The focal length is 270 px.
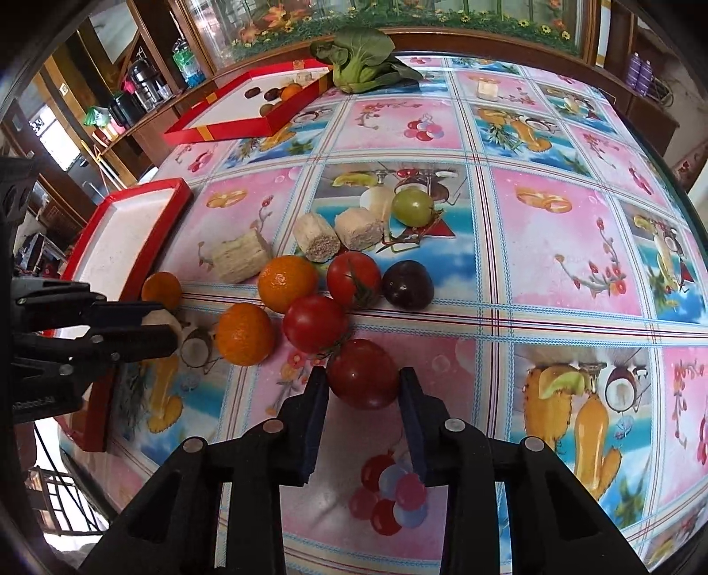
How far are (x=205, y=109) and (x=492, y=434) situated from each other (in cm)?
63.0

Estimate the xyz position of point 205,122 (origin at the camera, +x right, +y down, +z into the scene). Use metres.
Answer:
(-0.275, -0.322, 0.343)

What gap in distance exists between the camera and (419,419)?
83mm

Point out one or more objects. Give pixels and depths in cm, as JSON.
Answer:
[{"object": "tomato", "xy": [363, 374], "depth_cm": 10.4}]

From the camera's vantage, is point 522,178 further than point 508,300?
Yes

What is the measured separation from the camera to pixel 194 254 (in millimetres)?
208

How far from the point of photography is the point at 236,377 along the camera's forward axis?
153 millimetres

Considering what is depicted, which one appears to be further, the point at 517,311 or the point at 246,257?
the point at 246,257

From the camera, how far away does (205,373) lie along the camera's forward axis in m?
0.16

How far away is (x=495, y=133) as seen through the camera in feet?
0.71

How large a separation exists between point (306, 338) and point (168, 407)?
0.13 m

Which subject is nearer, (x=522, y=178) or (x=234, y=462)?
(x=234, y=462)

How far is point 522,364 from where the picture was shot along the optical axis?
0.422ft

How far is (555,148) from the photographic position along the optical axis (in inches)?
7.80

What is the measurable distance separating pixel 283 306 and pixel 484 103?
0.34 metres

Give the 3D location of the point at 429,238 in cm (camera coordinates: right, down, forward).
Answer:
(4.5, -4.3, 17.2)

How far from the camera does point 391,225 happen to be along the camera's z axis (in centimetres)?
18.2

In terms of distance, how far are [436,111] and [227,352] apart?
12.28 inches
